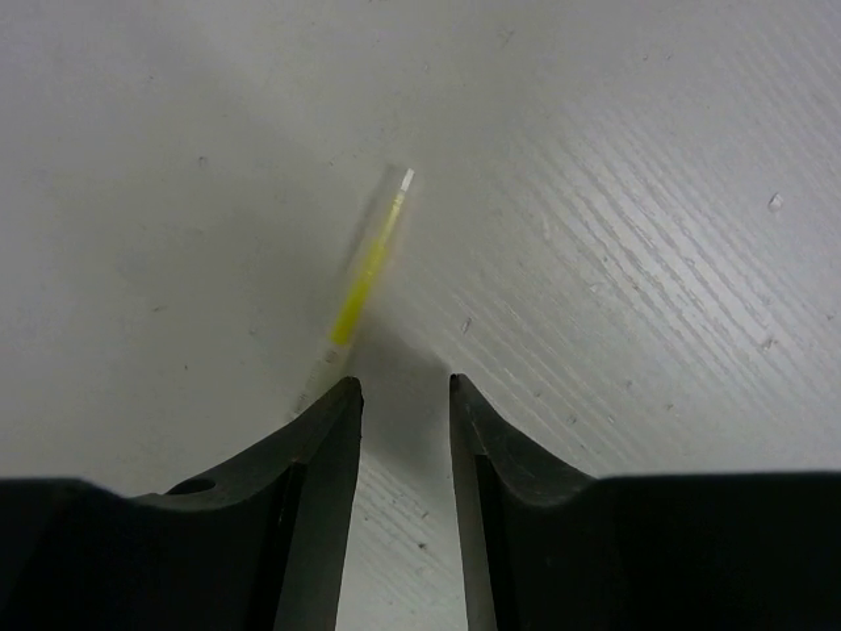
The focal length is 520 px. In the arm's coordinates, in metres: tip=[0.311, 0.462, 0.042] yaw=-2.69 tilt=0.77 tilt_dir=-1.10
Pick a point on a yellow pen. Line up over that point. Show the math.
Yellow pen: at (329, 368)
Spot straight below the gripper: (406, 381)
Offset right in the picture ≈ -0.024 m
Offset up in the picture ≈ 0.004 m
Picture right, in the arm's axes = (cos(yaw), sin(yaw)) = (cos(-2.69), sin(-2.69)) = (-0.900, -0.436)
Picture up, in the arm's axes = (-sin(yaw), cos(yaw)) = (0.436, -0.900)
Move = offset right × picture right + offset up × picture up = -0.024 × (-0.900, -0.436) + 0.004 × (0.436, -0.900) = (0.023, 0.007) m
Target = tip + move = (0.311, 0.462) + (0.023, 0.007) = (0.334, 0.469) m
Length of the move = √(0.023² + 0.007²) = 0.024 m
Already lined up (within 0.02 m)? 0.024 ≥ 0.02, so no
